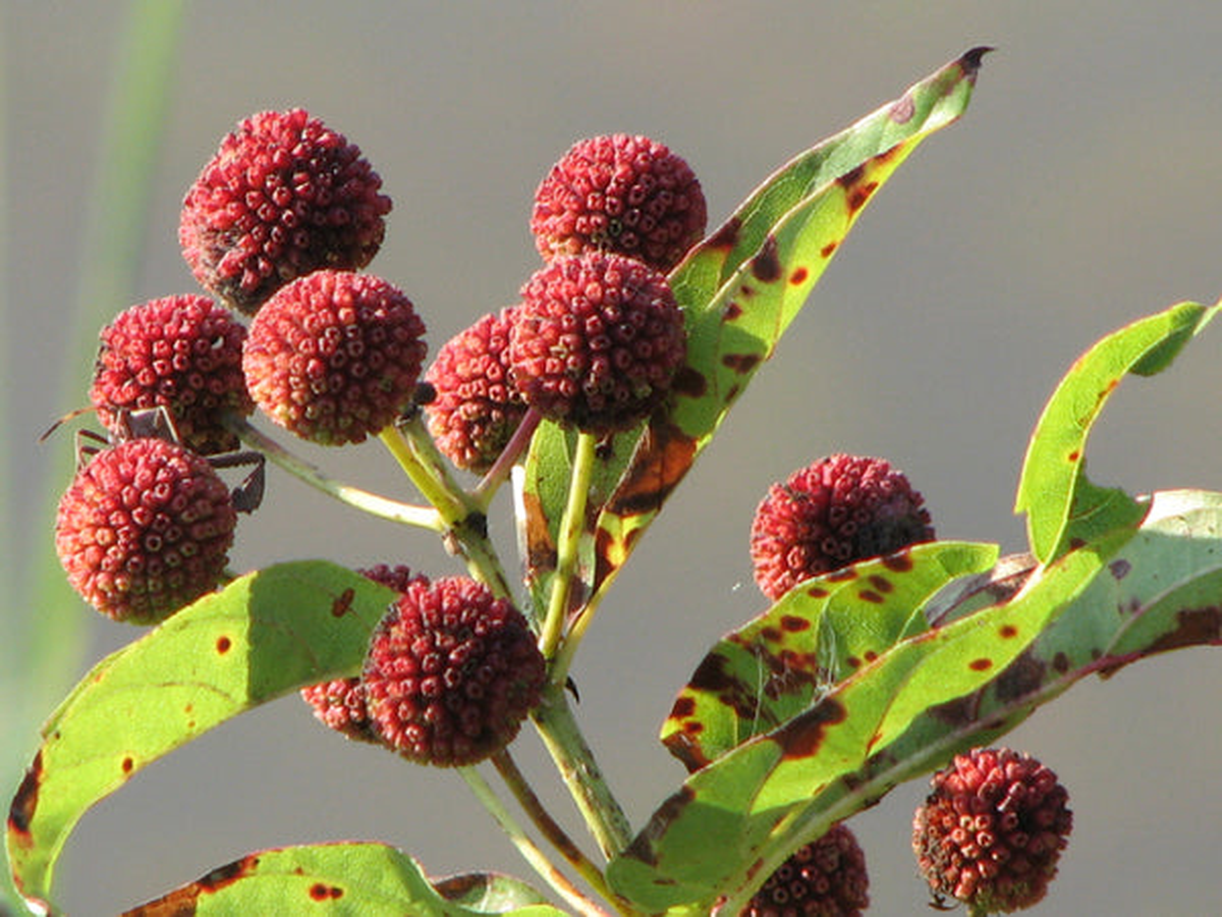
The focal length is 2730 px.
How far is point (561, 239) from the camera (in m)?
0.284
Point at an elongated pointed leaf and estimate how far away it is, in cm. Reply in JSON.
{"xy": [736, 318], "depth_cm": 25.8}
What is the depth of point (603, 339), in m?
0.253
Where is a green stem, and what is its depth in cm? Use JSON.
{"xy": [569, 543], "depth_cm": 25.9}
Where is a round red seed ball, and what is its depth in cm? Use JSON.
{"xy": [280, 208], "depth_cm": 27.3}
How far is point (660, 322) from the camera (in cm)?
25.5
